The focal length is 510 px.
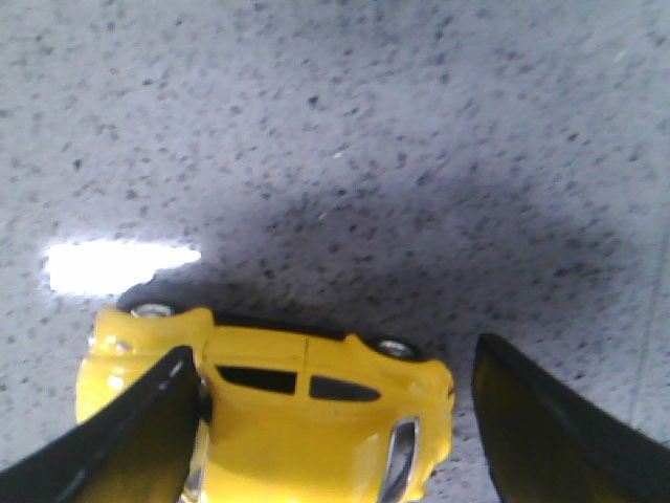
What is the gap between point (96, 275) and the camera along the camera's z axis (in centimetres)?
14.5

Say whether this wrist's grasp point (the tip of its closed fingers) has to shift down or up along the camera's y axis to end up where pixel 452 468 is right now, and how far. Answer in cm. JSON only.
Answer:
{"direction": "down", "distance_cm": 3.9}

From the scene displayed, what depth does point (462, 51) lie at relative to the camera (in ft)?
0.455

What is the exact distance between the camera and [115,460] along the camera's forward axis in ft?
0.245

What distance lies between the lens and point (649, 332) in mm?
155

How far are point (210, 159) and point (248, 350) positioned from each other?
5.5 cm

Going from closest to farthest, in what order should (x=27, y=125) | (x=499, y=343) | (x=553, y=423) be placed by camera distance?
(x=553, y=423) → (x=499, y=343) → (x=27, y=125)

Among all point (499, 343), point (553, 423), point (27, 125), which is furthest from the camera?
point (27, 125)

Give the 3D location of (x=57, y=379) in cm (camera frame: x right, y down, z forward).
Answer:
(-8.1, 4.0, 14.9)

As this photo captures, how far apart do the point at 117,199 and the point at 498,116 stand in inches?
4.22

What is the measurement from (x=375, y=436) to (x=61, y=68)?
0.398 feet

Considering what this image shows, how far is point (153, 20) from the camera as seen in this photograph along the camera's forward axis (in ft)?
0.440

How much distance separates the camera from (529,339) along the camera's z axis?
154 millimetres

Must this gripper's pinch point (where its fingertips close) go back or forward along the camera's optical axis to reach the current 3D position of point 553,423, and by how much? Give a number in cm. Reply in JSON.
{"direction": "back", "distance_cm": 3.8}

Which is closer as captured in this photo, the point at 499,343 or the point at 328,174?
the point at 499,343

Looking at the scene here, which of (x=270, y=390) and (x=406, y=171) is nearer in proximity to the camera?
(x=270, y=390)

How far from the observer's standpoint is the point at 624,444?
0.072 m

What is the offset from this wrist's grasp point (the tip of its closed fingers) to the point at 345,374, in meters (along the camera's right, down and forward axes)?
(0.001, -0.001, 0.001)

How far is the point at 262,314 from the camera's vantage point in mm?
149

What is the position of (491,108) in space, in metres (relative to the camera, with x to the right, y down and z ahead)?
(0.042, -0.036, 0.142)

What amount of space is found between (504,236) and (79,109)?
12.2 centimetres

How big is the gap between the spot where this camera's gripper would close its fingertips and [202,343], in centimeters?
3.3

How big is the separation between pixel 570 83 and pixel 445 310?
0.235 ft

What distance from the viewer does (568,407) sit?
0.273ft

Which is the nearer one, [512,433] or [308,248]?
[512,433]

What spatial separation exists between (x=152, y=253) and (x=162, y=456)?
6.6cm

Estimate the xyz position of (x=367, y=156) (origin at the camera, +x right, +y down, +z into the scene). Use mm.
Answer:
(8, -23, 142)
